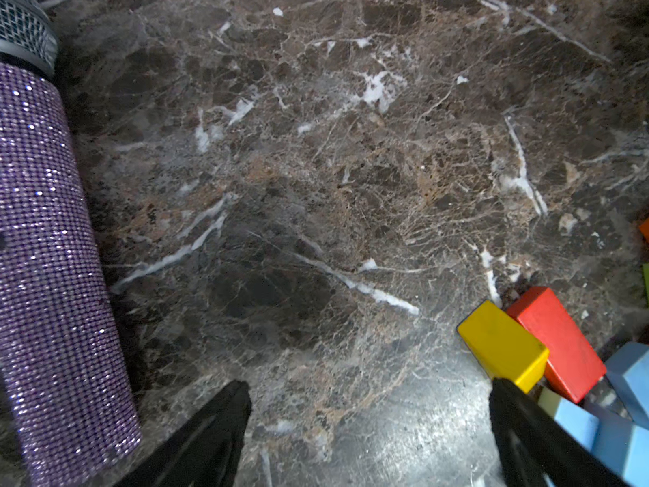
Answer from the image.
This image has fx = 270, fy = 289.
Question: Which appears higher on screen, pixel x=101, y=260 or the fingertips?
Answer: Pixel x=101, y=260

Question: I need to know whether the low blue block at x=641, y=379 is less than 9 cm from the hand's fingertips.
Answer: Nope

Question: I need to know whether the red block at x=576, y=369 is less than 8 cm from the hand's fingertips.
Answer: Nope

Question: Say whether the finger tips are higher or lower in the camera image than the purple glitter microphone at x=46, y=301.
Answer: Lower

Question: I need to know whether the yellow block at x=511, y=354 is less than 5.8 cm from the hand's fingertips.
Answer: Nope

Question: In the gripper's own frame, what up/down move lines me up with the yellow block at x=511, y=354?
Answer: Down 3.6 cm

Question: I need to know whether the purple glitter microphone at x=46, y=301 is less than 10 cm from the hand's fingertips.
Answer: Nope

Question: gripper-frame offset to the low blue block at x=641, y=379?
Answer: Right 17.0 cm, down 6.2 cm, forward 5.0 cm

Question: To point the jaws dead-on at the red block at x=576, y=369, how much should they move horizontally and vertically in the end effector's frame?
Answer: Right 12.7 cm, down 5.3 cm

